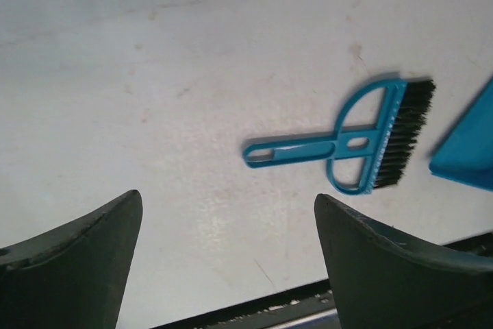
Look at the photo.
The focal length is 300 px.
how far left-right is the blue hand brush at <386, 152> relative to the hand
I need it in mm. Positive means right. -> 140
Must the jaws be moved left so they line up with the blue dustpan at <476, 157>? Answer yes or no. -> No
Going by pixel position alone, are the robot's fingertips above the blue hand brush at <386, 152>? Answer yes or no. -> No
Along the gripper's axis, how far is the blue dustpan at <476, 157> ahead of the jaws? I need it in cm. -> 11.3
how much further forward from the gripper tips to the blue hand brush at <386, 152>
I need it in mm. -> 93
